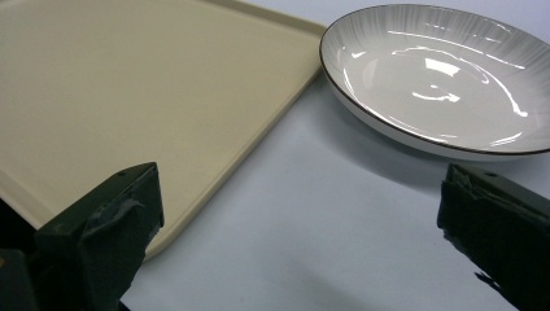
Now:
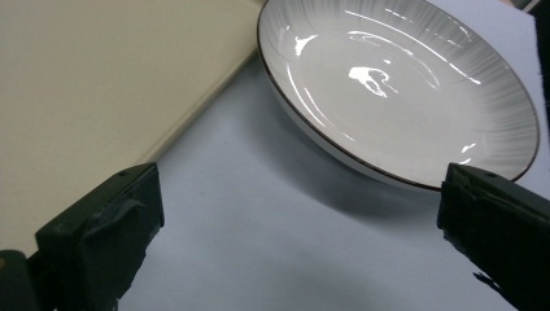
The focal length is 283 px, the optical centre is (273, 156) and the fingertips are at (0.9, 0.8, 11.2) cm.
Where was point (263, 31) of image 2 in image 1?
[325, 54]
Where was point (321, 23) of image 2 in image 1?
[371, 44]
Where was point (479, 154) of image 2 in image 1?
[535, 133]
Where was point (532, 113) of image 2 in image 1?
out of view
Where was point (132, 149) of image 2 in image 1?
[228, 151]
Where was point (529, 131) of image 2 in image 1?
out of view
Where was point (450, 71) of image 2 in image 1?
[501, 67]
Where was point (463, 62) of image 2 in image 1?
[513, 57]
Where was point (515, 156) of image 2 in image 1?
out of view
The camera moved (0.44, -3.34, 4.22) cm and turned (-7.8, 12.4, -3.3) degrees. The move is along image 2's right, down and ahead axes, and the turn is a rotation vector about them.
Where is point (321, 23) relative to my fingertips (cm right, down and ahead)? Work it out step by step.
Same point in image 1: (371, 44)
Lens distortion: small
Corrected for the turn = (371, 44) rotated by (7.8, -12.4, 3.3) degrees = (317, 8)
Disparity in y = 8 − 23 = -15 px
Pixels from centre = 8 − 156 = -148 px
Depth = (focal length × move down − pixels from centre × move ahead) ÷ disparity = (283 × (-3.34) − (-148) × 4.22) ÷ (-15) = (-945.22 − (-624.56)) ÷ (-15) = -320.66 ÷ (-15) = 21.4 cm
Right of the camera = (x − centre x) × depth ÷ focal length = (321 − 273) × 21.4 ÷ 283 = 3.6 cm
Down from the camera = (y − centre y) × depth ÷ focal length = (23 − 156) × 21.4 ÷ 283 = -10.1 cm
From the fingertips = (right, down, depth) − fingertips = (3.6, -10.1, 21.4) − (0.9, 0.8, 11.2) = (2.7, -10.9, 10.2) cm
Between the fingers? no
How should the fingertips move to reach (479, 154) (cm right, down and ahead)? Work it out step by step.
Same point in image 1: (535, 133)
Lens distortion: small
Corrected for the turn = (535, 133) rotated by (7.8, -12.4, 3.3) degrees = (444, 112)
Disparity in y = 112 − 154 = -42 px
Pixels from centre = 112 − 156 = -44 px
Depth = (focal length × move down − pixels from centre × move ahead) ÷ disparity = (283 × (-3.34) − (-44) × 4.22) ÷ (-42) = (-945.22 − (-185.68)) ÷ (-42) = -759.54 ÷ (-42) = 18.1 cm
Right of the camera = (x − centre x) × depth ÷ focal length = (479 − 273) × 18.1 ÷ 283 = 13.2 cm
Down from the camera = (y − centre y) × depth ÷ focal length = (154 − 156) × 18.1 ÷ 283 = -0.1 cm
From the fingertips = (right, down, depth) − fingertips = (13.2, -0.1, 18.1) − (0.9, 0.8, 11.2) = (12.3, -0.9, 6.9) cm
Between the fingers? no
